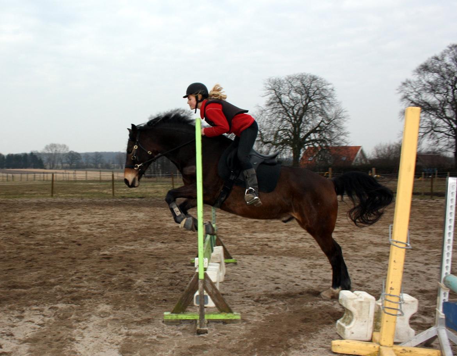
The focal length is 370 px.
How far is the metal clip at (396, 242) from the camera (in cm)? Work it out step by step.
Edges: (388, 236), (411, 247)
Physical size: about 19.6 cm
Size in pixels = sqrt((411 - 388)^2 + (247 - 236)^2) = 25 px
Distance = focal length * physical size / size in pixels = 370 * 19.6 / 25 = 290.1 cm
